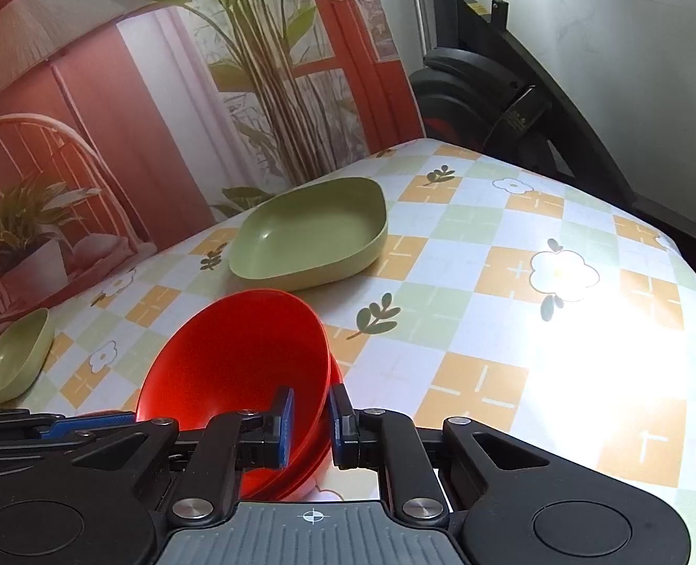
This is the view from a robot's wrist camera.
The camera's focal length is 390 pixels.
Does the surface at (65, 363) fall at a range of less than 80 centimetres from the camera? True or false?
True
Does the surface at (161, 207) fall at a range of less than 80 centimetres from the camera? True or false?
True
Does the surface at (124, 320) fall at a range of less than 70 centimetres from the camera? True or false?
True
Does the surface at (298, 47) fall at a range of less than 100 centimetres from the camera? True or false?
True
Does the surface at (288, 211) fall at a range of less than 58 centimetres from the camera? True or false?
True
